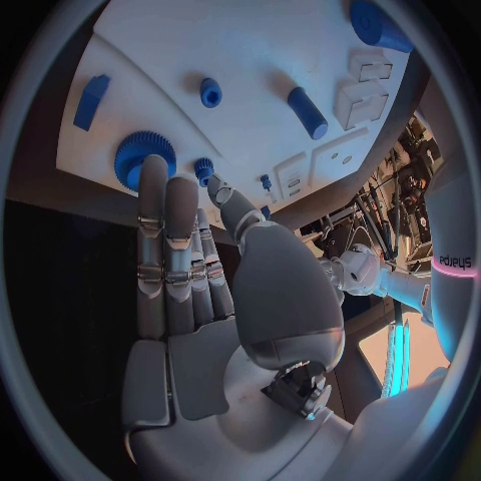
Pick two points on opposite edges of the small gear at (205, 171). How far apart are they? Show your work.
True size ≈ 2.1 cm
Opposite edges: (195, 174), (214, 170)
Apparent size = √((214 - 195)² + (174 - 170)²) = 19 px
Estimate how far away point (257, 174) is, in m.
0.191
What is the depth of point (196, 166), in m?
0.136
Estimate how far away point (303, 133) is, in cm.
13.5
